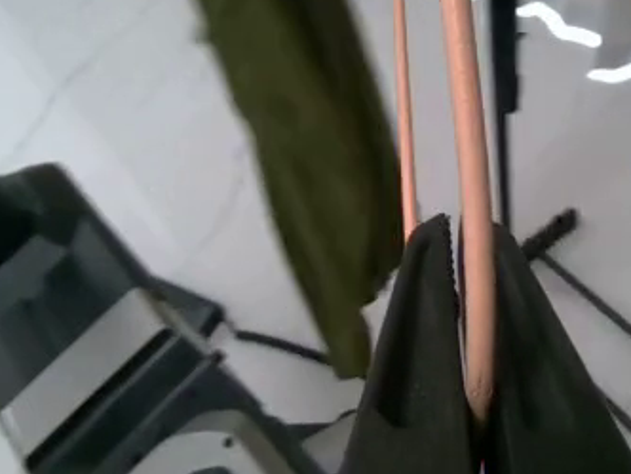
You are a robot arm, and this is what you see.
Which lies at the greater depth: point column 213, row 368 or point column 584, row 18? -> That would be point column 584, row 18.
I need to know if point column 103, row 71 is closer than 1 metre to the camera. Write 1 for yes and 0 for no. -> 0
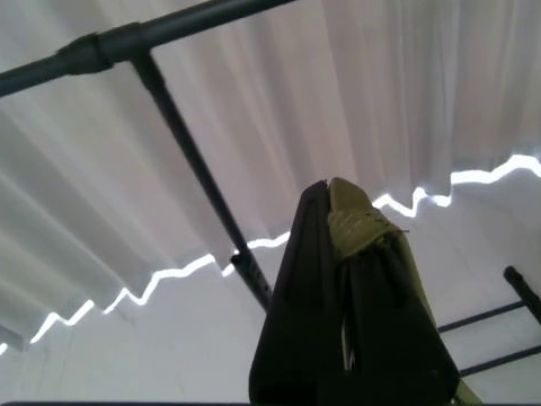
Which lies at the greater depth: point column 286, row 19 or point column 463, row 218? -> That would be point column 463, row 218.
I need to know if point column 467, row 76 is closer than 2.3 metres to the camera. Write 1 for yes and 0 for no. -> 1
